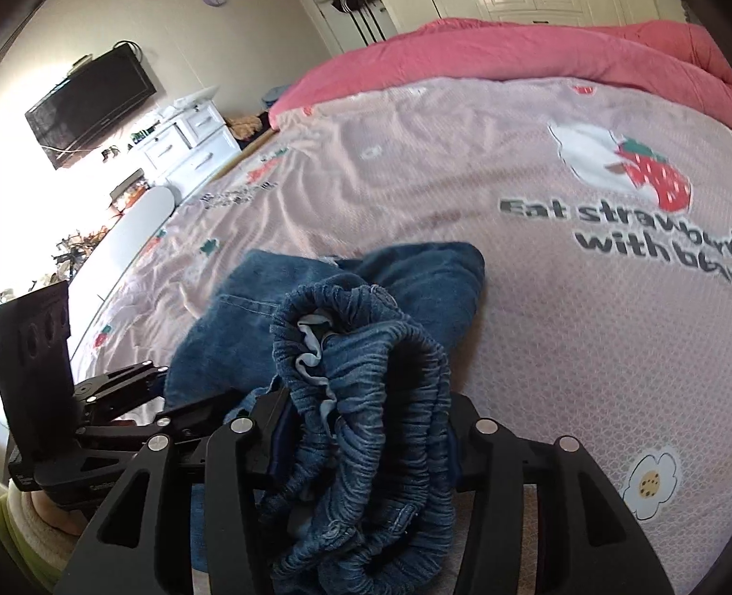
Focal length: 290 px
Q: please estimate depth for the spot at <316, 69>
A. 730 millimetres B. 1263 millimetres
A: A
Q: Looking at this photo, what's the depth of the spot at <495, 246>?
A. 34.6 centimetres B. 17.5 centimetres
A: B
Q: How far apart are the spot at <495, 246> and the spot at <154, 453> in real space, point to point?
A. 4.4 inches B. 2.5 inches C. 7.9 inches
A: C
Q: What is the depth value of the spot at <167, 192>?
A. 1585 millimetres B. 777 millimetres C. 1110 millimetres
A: C
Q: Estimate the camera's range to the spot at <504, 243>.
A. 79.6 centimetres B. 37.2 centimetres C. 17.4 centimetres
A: C
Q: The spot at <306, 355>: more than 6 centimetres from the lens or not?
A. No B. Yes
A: B
